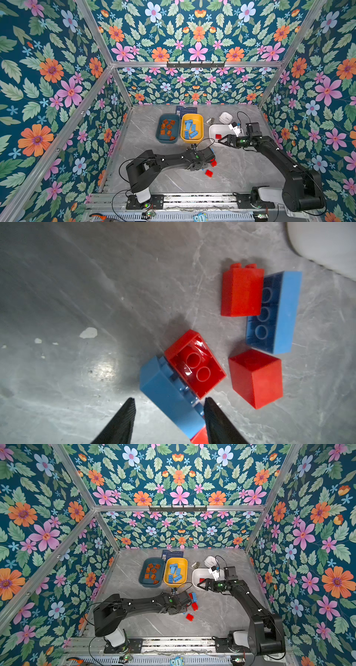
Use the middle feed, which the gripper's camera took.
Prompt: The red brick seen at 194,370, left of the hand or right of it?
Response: That's right.

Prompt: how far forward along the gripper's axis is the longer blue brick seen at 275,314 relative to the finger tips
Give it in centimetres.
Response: 3.9 centimetres along the approach axis.

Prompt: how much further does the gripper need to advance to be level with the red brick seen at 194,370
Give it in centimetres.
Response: Approx. 1.9 centimetres.

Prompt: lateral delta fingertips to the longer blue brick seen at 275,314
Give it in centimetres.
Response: About 8.7 centimetres to the right.

